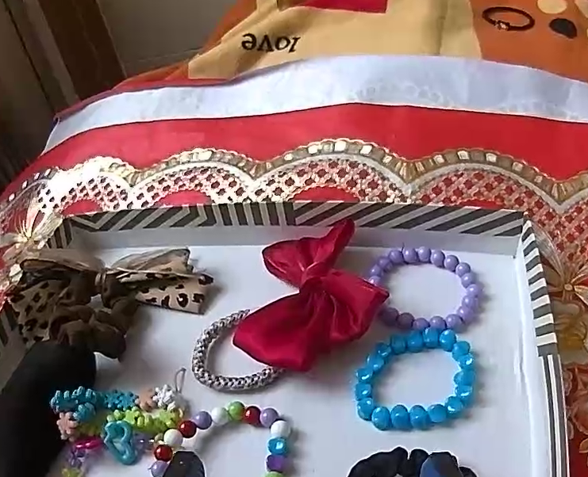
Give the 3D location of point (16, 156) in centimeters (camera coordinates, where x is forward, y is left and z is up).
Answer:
(63.3, 40.2, 13.9)

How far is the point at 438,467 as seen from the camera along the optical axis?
0.098m

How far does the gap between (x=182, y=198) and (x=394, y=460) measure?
24.7 centimetres

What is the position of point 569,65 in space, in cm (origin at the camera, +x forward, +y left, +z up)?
(33.9, -21.9, 15.3)

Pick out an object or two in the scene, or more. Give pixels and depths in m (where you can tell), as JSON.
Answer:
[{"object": "multicoloured bead bracelet", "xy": [249, 460]}, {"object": "blue bead bracelet", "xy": [416, 377]}, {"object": "purple bead bracelet", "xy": [428, 286]}, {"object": "red bow", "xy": [317, 310], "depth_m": 0.254}]

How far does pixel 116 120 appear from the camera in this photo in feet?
1.413

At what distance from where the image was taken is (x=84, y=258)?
1.008 feet

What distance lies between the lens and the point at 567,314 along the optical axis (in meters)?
0.254

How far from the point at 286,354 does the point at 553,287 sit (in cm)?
16.9

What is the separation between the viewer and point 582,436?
19.7 cm

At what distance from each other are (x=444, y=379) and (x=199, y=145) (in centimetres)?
26.5

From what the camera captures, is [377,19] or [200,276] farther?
[377,19]

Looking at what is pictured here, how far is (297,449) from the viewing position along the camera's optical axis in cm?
21.8

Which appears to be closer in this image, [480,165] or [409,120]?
[480,165]

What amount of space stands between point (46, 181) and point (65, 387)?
25.4 centimetres

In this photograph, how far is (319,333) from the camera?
0.243 meters

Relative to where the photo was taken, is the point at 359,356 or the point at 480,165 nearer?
the point at 359,356

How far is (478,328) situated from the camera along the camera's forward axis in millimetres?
254
